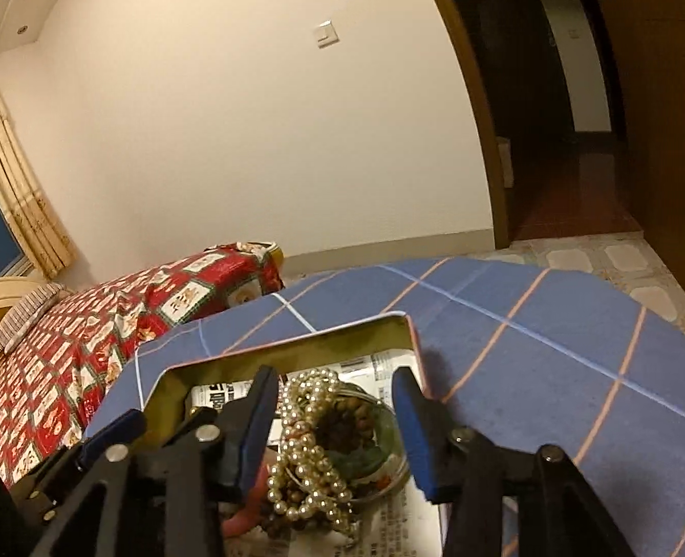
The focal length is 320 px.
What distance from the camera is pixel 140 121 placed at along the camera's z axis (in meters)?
1.301

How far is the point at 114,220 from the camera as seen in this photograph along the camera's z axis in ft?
5.904

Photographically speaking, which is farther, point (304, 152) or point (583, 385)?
point (304, 152)

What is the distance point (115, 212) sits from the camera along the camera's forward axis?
175.1 centimetres

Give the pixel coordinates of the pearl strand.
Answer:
(307,462)

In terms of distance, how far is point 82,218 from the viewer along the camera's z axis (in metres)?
1.651

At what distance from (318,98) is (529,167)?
1679mm

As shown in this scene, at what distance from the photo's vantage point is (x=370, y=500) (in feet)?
0.408

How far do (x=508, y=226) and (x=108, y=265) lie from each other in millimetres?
2551

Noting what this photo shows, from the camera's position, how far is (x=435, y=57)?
0.886 metres

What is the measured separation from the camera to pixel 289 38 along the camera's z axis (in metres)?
0.957

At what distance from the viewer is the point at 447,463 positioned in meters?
0.069

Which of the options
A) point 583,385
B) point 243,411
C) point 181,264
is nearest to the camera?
point 243,411

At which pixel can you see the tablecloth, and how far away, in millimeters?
(569, 380), 137 millimeters

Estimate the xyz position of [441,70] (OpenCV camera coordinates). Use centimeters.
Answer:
(36.2, -75.3, 91.3)

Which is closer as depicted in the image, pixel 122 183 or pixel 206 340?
pixel 206 340

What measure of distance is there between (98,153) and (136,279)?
1569 mm

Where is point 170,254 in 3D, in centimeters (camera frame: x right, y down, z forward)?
(-112.6, -17.1, 184.5)

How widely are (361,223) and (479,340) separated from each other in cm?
123.6
